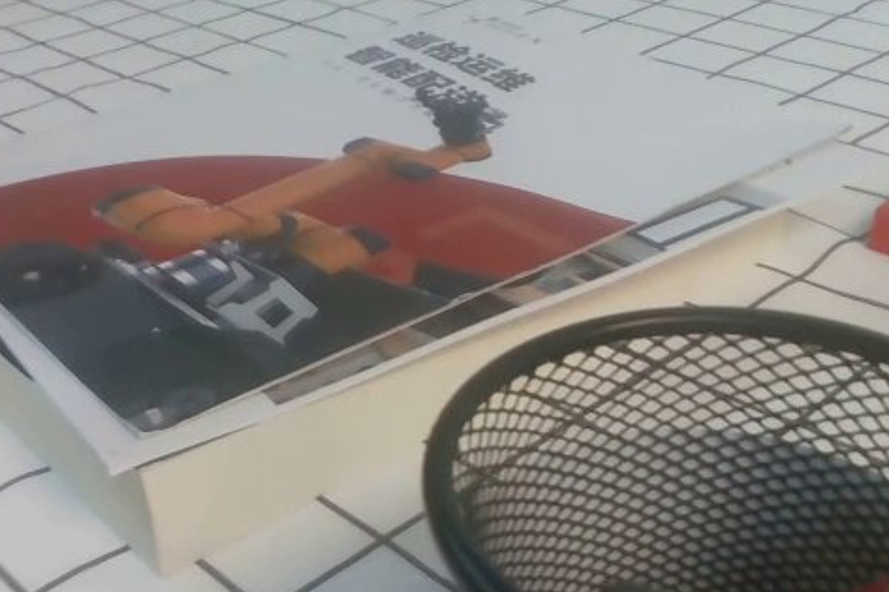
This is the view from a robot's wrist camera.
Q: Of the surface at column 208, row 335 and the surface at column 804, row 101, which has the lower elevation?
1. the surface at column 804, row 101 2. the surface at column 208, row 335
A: 1. the surface at column 804, row 101
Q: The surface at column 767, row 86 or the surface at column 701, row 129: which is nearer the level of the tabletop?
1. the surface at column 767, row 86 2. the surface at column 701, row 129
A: 1. the surface at column 767, row 86
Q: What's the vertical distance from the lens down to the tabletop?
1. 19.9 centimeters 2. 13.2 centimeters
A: 1. 19.9 centimeters
